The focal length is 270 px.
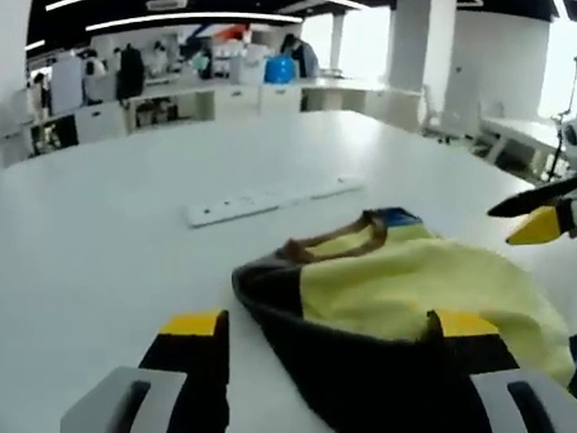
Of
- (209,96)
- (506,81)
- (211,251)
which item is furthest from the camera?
(506,81)

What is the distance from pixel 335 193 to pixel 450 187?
9.42 inches

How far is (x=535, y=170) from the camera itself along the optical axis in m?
1.718

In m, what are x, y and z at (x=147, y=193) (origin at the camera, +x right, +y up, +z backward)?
(-0.244, 0.035, -0.425)

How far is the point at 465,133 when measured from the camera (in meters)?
2.627

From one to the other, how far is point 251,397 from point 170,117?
15.539ft

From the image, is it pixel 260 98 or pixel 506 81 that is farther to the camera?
pixel 506 81

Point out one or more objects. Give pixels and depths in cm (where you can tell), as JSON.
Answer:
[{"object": "yellow shirt", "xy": [417, 294], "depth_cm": 18.1}, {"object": "white bench", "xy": [57, 268]}]

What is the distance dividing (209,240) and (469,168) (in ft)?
2.000

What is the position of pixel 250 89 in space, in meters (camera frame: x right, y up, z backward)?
(-0.336, 1.027, -2.062)

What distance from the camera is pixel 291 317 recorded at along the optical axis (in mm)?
195

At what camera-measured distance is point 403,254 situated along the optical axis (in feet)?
0.755

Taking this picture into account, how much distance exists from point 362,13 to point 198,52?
11.348ft

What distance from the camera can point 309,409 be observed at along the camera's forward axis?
0.157 metres

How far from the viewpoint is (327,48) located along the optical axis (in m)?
5.100

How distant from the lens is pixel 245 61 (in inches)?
79.20

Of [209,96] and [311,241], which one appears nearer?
[311,241]

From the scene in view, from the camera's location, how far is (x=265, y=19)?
5.191 metres
